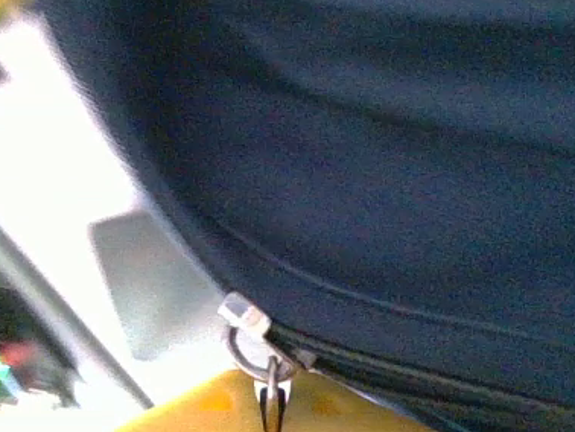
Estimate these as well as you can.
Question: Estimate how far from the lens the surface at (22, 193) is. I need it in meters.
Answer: 0.360 meters

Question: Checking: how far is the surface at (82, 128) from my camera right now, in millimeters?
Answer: 290 millimeters

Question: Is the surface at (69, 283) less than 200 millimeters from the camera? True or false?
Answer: false

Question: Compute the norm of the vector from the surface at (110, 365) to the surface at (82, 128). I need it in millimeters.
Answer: 142 millimeters

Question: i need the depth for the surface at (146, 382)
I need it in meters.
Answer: 0.321 meters

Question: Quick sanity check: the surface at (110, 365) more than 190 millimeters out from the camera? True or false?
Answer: true

